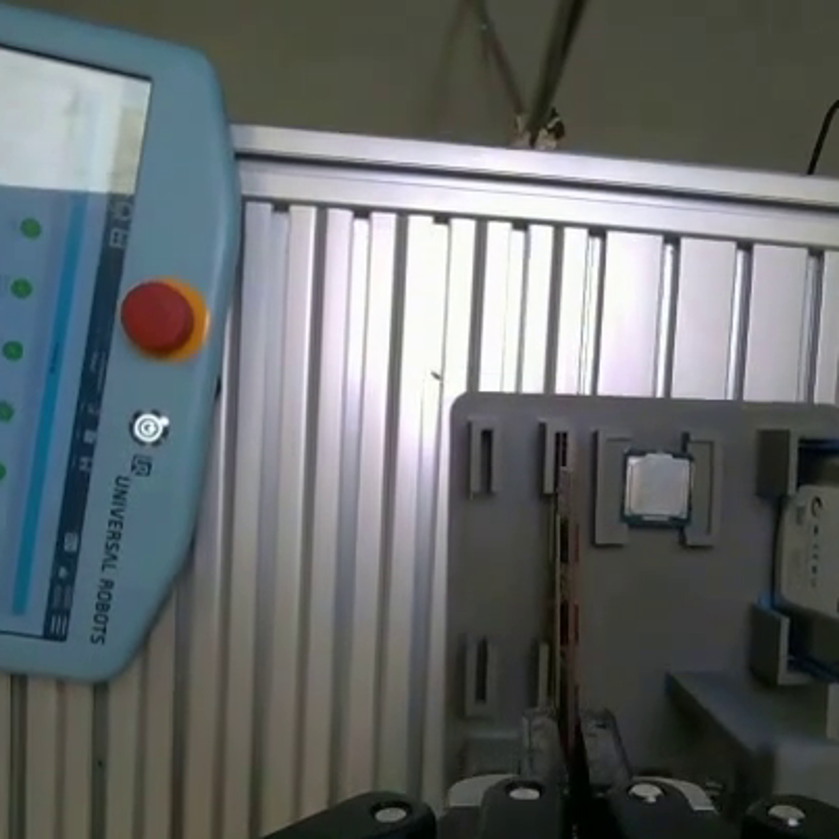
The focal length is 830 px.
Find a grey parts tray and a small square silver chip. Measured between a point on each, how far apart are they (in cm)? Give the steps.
Grey parts tray: pixel (506, 565), depth ≈ 42.2 cm
Small square silver chip: pixel (656, 488), depth ≈ 41.5 cm
Gap in the image plane ≈ 8.5 cm
Depth gap = 42.2 − 41.5 = 0.7 cm
Straight-line distance = √(gap in the image plane² + depth gap²) = √(8.5² + 0.7²) = 8.5 cm
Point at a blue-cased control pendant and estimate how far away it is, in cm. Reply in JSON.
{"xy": [5, 334], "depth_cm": 37.0}
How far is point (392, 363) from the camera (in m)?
0.42
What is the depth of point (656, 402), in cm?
42.3
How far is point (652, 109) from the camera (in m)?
1.20
